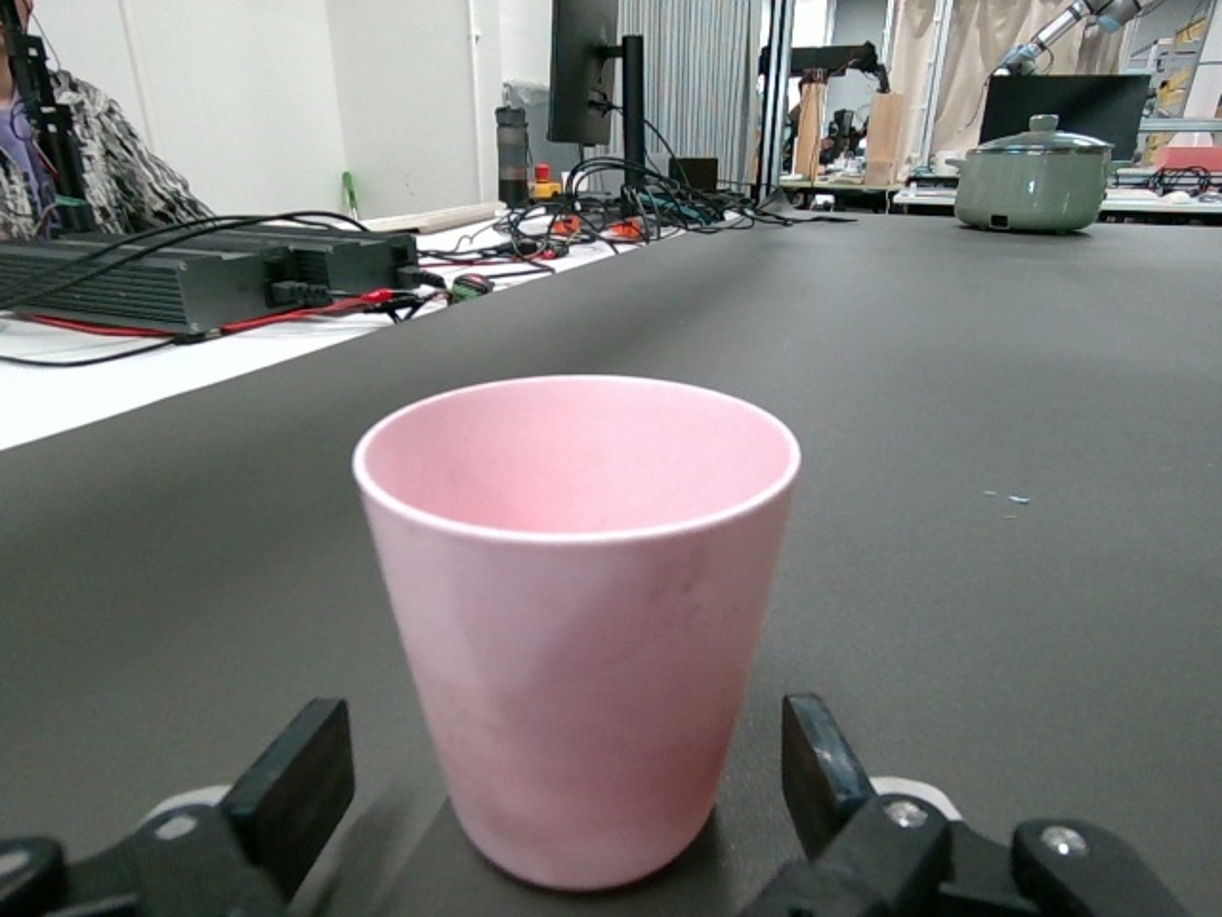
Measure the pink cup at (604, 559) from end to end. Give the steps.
Physical span ≈ 9.8 cm
Edge pixels: (553, 377), (685, 845)
Span in the image = √((685 − 553)² + (845 − 377)²) = 486 px
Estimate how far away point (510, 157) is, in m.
1.814
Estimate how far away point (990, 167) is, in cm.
131.0
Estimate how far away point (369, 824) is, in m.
0.153
